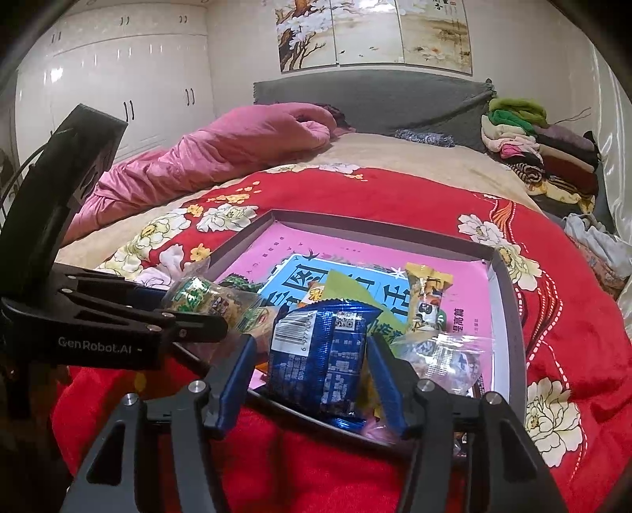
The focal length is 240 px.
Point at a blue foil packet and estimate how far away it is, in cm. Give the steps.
Pixel: (316, 348)
Edges: (271, 340), (362, 365)
Apparent size = √((362 − 271)² + (365 − 340)²) = 94 px
Physical size ≈ 5.0 cm
Depth = focal length × physical size / apparent size = 240 × 5.0 / 94 = 12.8 cm
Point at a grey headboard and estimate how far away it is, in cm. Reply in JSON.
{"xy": [382, 102], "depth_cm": 153.0}
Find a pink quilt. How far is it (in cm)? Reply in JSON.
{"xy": [253, 137], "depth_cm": 67.0}
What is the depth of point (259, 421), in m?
0.133
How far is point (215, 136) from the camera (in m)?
0.626
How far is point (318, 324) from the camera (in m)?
0.127
